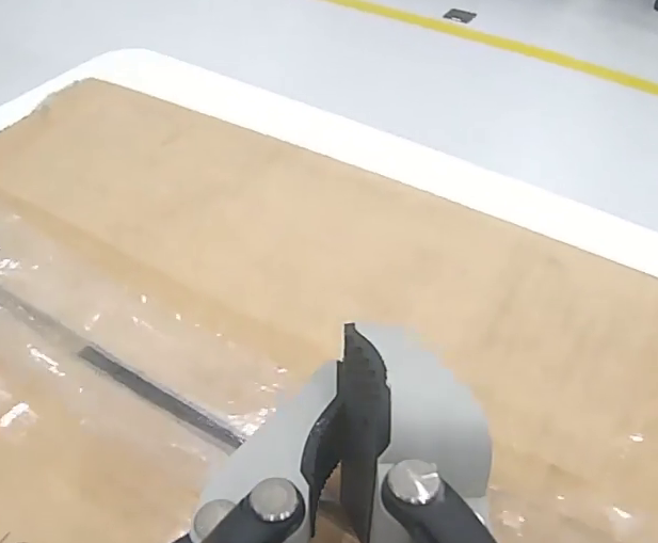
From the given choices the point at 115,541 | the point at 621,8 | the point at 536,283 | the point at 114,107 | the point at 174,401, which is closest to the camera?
the point at 115,541

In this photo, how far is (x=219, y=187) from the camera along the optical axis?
0.21 metres

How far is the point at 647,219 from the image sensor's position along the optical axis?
1.39 meters

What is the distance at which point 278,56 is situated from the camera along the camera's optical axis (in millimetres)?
2019

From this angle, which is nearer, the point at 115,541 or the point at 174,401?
the point at 115,541

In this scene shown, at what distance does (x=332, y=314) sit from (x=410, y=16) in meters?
2.37

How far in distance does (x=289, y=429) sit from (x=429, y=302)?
79 millimetres

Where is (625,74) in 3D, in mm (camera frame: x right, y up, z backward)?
(1089, 731, -1957)

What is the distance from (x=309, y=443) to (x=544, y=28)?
250.1 centimetres

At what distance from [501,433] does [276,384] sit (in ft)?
0.21

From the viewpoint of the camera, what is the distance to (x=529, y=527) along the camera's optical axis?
0.11 metres

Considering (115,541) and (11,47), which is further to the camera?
(11,47)

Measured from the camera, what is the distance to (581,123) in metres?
1.71

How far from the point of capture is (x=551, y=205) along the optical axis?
1.489ft

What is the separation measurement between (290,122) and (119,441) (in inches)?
18.27

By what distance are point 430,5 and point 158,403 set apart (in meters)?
2.52

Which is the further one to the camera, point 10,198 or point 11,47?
point 11,47

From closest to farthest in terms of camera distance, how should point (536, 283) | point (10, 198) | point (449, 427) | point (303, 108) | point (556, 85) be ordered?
point (449, 427), point (536, 283), point (10, 198), point (303, 108), point (556, 85)

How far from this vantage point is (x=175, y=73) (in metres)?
0.63

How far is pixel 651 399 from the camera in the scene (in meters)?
0.14

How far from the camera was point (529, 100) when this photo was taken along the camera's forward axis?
1.80 m

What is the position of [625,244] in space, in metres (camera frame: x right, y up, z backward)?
(0.243, 0.023, -0.420)

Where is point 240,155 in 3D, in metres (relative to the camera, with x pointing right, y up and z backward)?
(-0.038, 0.047, -0.225)
